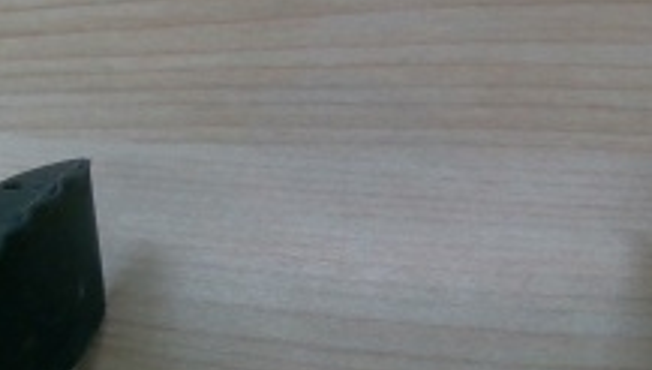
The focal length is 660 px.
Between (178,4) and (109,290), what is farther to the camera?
(178,4)

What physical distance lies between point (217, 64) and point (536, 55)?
58mm

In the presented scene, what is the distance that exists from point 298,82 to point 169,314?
0.146 feet

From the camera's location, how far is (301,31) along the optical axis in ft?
0.392

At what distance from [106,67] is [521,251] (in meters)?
0.078

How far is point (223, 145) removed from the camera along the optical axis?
11.1 centimetres

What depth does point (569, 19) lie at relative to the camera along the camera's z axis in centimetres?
11.9

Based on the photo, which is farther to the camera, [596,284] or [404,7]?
[404,7]

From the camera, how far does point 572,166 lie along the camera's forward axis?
10.7 centimetres

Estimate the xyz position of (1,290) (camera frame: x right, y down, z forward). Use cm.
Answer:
(-3.2, 1.0, 6.7)

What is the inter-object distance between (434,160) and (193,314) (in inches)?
1.78

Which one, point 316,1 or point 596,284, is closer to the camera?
point 596,284

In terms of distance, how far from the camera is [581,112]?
0.365 feet

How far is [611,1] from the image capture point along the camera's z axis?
0.120 metres

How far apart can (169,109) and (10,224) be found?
48mm

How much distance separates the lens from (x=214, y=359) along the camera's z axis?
97 mm

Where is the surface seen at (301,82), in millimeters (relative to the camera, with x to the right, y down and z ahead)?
(-4, -18, 115)

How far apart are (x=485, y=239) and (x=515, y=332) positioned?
1.5 cm

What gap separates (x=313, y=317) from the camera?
9.9cm

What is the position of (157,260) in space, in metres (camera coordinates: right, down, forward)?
(-0.026, 0.012, 0.103)

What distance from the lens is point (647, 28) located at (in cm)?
11.8
